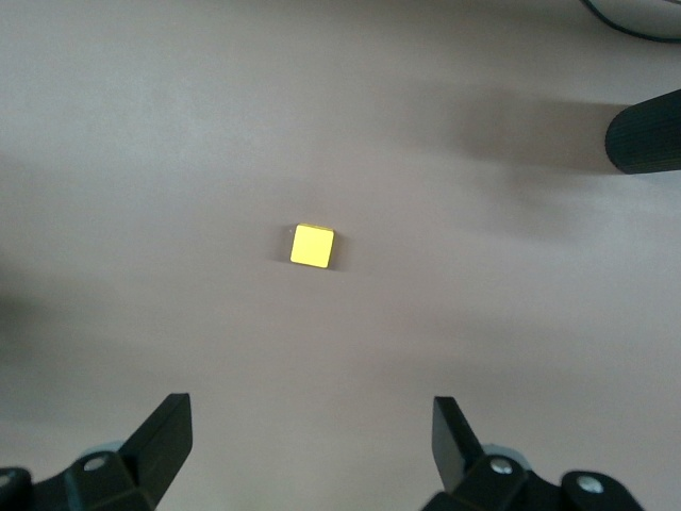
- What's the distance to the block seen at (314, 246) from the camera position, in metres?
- 0.553 meters.
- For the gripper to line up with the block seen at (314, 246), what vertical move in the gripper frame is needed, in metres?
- Up: 0.029 meters.
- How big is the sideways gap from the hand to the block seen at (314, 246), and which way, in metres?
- Left: 0.024 meters.
